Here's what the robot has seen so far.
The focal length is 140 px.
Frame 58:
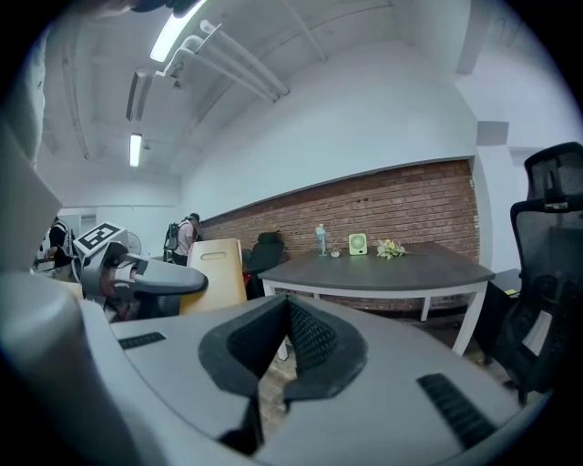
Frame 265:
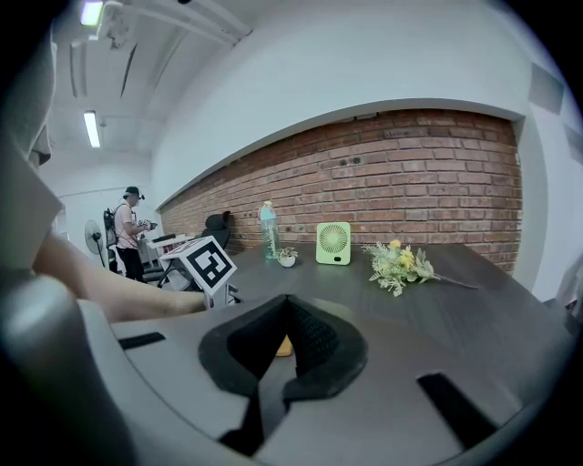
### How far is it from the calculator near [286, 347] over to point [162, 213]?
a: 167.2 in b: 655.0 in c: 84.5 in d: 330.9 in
a

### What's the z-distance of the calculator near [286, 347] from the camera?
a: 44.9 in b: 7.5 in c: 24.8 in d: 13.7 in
b

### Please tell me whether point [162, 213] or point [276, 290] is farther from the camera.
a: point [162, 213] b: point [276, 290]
a

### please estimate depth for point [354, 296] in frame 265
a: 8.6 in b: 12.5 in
b

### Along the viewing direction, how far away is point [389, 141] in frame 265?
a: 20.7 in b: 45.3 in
a

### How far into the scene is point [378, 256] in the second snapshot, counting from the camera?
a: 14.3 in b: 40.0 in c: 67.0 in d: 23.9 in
a

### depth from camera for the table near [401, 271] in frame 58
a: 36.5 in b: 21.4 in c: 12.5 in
b

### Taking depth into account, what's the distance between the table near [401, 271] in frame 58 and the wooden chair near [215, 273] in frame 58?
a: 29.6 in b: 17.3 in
a

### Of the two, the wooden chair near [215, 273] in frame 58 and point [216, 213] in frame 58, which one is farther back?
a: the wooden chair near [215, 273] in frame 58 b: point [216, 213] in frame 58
b

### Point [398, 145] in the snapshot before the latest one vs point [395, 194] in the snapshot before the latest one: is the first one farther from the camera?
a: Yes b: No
b

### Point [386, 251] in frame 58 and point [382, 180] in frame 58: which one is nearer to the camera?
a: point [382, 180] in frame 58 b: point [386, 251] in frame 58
b

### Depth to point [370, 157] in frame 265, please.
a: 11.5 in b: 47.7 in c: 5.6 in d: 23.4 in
d

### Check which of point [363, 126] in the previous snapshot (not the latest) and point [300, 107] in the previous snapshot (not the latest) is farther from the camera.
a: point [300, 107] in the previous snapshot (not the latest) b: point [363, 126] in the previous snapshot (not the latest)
a

